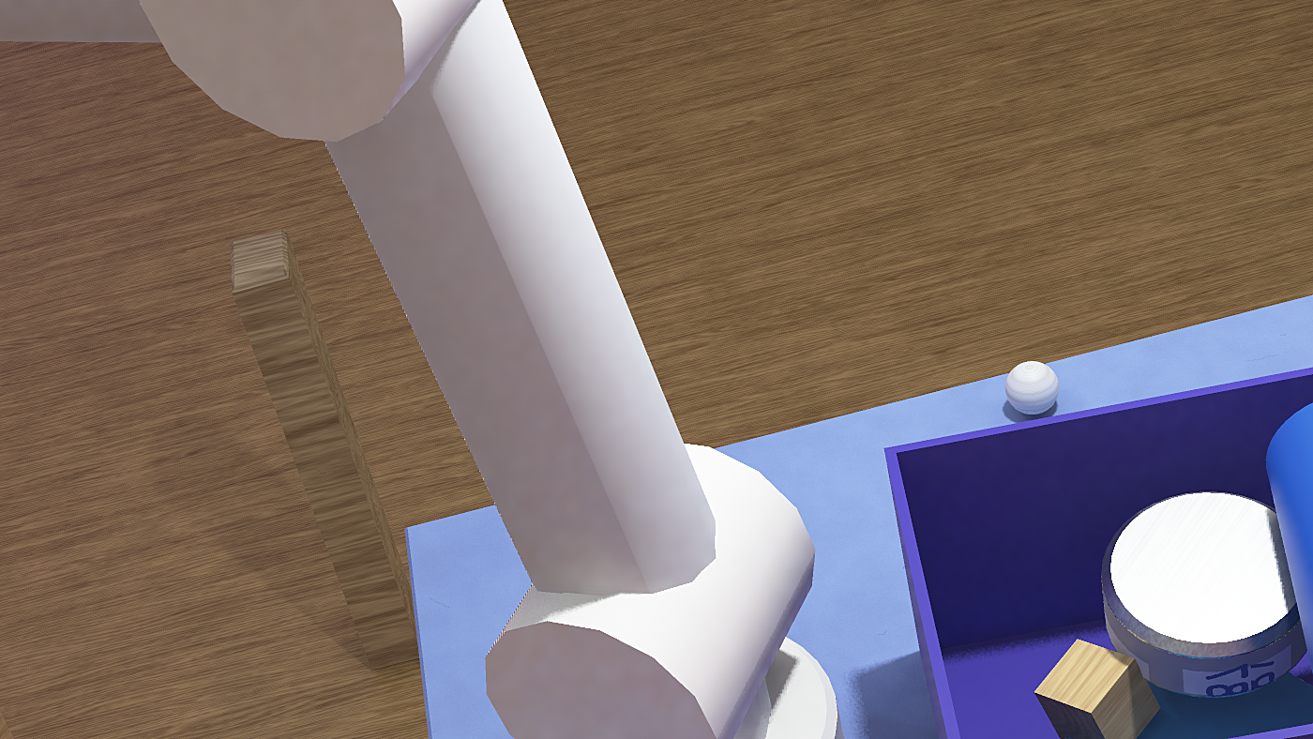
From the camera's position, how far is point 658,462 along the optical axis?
35.77 inches

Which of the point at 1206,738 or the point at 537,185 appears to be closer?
the point at 537,185

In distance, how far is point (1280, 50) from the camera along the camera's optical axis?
10.350 feet

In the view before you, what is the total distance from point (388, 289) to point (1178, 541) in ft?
7.326

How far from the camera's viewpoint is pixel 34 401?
306.5 centimetres

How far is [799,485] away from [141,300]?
2.180 m

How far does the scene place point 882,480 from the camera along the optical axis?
1.168 metres

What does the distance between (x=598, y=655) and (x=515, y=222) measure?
0.600 ft

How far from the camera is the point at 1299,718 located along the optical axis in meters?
0.954

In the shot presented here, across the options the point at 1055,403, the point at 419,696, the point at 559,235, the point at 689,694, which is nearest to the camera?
the point at 559,235

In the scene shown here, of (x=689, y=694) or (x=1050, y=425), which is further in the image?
(x=1050, y=425)

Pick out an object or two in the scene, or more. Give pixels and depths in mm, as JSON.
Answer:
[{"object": "block", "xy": [1096, 695], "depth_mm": 944}]

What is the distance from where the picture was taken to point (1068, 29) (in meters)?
3.303

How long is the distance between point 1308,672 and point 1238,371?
21.5cm

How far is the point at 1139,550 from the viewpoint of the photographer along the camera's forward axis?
962mm

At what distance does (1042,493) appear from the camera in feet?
3.324

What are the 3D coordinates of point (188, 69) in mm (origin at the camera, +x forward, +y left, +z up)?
(804, 159, 102)

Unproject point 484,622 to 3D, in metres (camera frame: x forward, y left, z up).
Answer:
(1.142, 0.083, -0.122)
